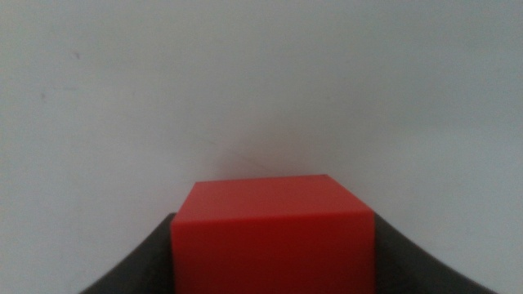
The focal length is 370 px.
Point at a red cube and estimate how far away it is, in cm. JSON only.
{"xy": [273, 235], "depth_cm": 9.8}
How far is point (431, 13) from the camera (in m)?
0.158
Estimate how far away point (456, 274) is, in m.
0.078
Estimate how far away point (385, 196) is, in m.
0.158
